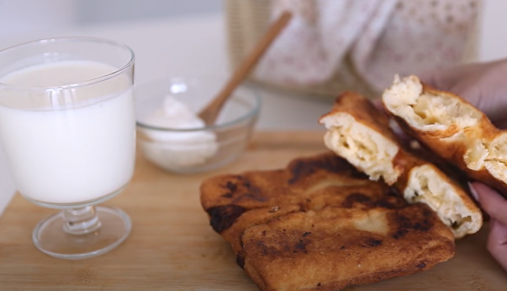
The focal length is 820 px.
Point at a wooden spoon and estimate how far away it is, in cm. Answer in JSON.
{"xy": [243, 69], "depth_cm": 71.6}
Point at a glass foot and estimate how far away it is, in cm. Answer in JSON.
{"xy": [81, 232], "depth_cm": 57.5}
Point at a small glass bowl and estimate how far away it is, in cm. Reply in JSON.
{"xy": [190, 137], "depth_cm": 64.8}
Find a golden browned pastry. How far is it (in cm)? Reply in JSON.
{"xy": [396, 161], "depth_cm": 54.0}
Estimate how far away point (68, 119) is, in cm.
50.2
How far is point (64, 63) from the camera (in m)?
0.54
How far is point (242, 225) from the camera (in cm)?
52.3
